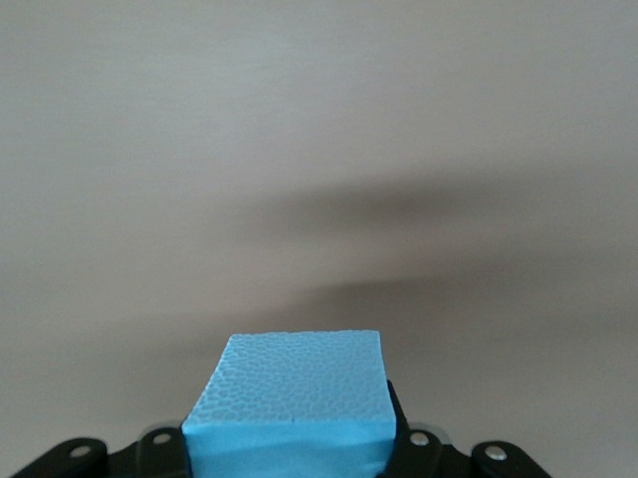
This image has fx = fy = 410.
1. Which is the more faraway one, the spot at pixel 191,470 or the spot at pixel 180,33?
the spot at pixel 180,33
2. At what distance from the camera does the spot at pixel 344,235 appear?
10.5 inches
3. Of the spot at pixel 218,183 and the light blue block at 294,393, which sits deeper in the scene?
the spot at pixel 218,183
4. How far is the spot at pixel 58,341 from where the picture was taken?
11.5 inches
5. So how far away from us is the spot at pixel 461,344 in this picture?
11.4 inches
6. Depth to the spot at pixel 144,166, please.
10.1 inches
